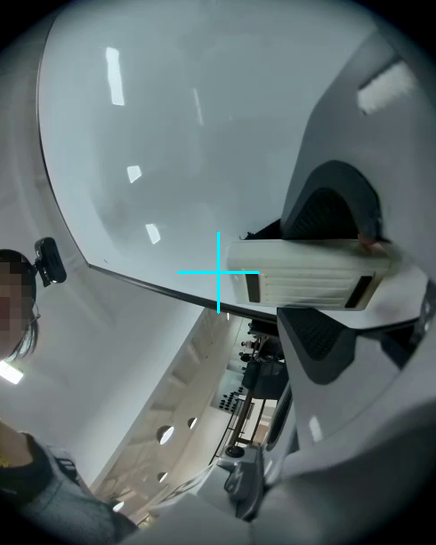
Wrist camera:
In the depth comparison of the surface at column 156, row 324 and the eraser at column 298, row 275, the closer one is the eraser at column 298, row 275.
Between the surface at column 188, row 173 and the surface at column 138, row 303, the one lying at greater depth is the surface at column 138, row 303.
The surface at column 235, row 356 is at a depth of 23 ft.
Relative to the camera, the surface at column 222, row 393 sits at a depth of 19 ft.
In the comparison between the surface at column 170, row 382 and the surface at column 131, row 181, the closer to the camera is the surface at column 131, row 181.
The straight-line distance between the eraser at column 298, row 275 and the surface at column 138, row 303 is 11 ft.
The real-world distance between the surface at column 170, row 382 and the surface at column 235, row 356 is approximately 13 ft.
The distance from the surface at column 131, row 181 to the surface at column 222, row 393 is 29 ft.
